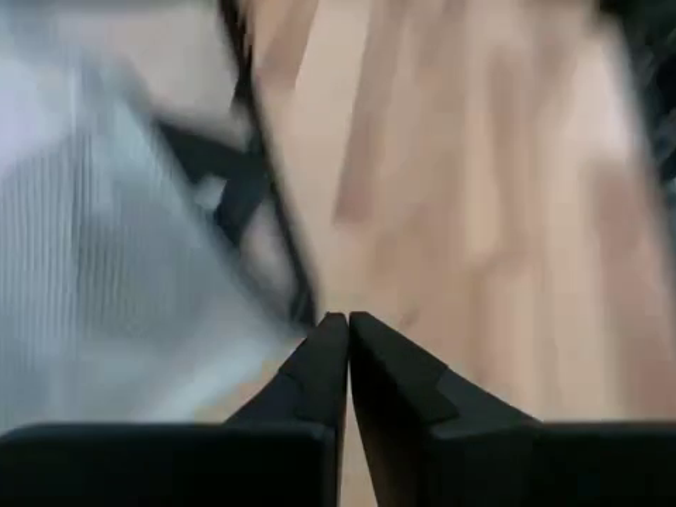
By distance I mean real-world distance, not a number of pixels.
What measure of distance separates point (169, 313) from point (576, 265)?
0.836 ft

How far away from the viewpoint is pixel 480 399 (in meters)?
0.07

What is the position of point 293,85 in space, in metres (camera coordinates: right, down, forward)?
(-0.034, -0.126, 0.340)

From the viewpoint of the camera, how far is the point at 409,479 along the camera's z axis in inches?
2.58

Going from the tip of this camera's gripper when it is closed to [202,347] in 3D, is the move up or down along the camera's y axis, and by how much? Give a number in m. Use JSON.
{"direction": "down", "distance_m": 0.029}

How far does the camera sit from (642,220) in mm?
335

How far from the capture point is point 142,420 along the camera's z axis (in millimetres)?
211

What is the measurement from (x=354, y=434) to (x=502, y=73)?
0.32 metres

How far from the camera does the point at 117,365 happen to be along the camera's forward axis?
0.724ft

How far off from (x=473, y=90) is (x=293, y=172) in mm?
174

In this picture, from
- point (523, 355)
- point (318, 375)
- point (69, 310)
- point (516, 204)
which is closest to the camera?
point (318, 375)

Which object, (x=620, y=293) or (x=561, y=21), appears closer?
(x=620, y=293)

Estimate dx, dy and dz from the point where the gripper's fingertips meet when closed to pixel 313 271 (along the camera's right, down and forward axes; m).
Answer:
(-0.018, -0.010, 0.157)

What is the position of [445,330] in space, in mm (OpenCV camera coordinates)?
(61, 44, 265)

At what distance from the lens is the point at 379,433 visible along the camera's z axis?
3.12 inches

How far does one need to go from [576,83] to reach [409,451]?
0.42m

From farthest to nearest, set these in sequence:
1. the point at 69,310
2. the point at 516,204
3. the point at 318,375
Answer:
the point at 516,204
the point at 69,310
the point at 318,375

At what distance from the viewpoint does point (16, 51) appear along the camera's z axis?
1.007 feet

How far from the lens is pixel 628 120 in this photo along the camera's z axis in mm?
387

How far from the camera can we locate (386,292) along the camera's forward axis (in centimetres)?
27.0

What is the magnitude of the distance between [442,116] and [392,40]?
0.09 meters

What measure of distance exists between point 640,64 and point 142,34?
43.3 cm

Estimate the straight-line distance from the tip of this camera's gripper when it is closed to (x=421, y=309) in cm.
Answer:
16.6

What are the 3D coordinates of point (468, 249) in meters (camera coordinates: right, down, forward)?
(0.082, -0.002, 0.295)

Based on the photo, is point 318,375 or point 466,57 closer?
point 318,375

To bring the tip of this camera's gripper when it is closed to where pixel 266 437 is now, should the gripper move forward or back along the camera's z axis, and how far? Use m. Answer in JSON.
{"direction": "back", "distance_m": 0.075}

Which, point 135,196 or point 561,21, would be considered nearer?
point 135,196
